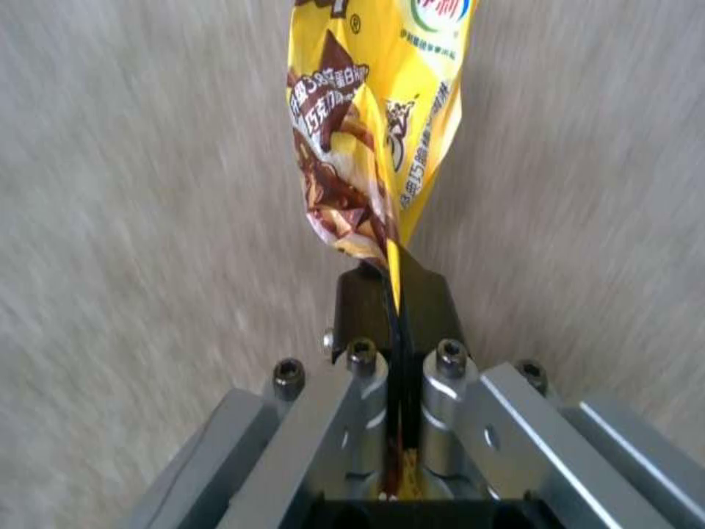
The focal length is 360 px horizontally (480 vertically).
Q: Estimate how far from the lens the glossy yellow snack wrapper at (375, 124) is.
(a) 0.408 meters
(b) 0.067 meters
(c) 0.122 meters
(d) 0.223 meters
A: c
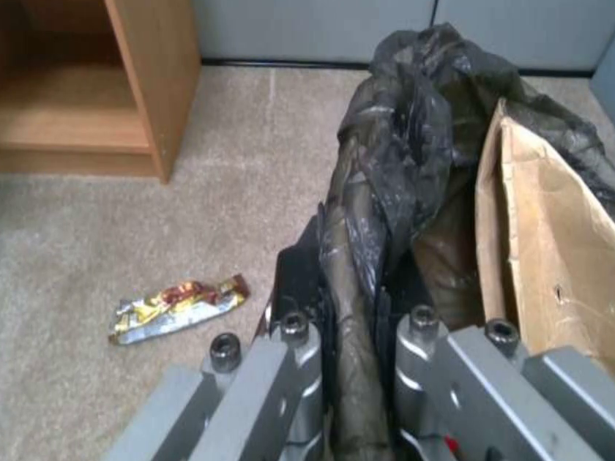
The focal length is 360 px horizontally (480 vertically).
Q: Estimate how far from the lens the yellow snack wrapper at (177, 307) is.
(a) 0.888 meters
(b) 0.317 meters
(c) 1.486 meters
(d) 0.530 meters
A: d
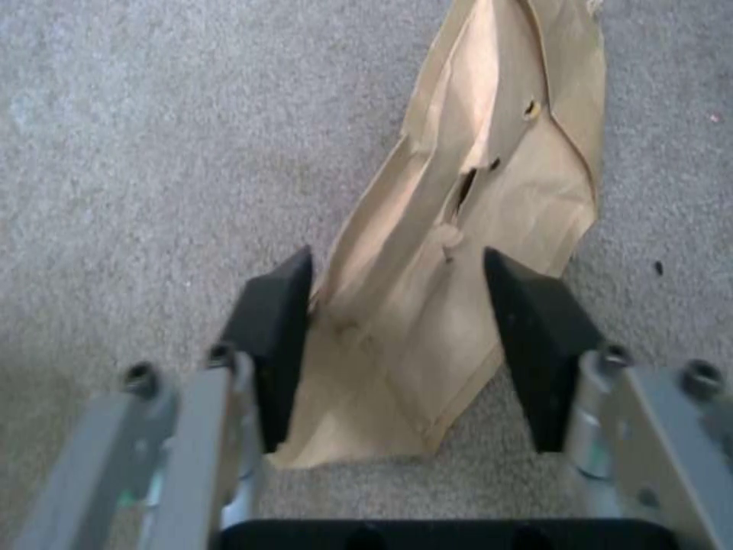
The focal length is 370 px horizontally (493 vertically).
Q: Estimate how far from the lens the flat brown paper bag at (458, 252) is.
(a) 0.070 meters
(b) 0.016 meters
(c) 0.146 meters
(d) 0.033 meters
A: c
